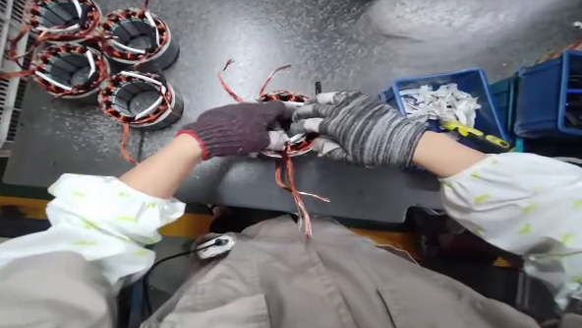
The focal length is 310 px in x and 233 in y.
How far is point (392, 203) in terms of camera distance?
1.924 ft

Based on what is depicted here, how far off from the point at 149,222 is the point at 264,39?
1.553ft

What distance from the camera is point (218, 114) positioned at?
31.6 centimetres

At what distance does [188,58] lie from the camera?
54.0 centimetres

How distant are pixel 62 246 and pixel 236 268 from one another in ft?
0.587

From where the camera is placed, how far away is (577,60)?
0.481m

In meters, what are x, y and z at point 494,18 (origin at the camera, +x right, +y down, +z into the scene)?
(0.378, -0.364, 0.612)

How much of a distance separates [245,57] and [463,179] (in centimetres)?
43.7

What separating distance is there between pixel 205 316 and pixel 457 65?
0.657 m

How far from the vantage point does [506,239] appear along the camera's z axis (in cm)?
31.6

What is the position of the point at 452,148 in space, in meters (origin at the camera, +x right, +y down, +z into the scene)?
(0.160, -0.021, 0.333)

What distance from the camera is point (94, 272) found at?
0.227m

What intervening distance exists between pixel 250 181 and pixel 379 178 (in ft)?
0.750

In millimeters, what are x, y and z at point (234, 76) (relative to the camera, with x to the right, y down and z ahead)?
(-104, -210, 547)

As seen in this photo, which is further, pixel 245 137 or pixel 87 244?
pixel 245 137

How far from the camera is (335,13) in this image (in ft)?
1.858

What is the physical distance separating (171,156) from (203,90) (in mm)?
312

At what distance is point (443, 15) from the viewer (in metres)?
0.599

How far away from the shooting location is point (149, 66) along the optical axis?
441 millimetres
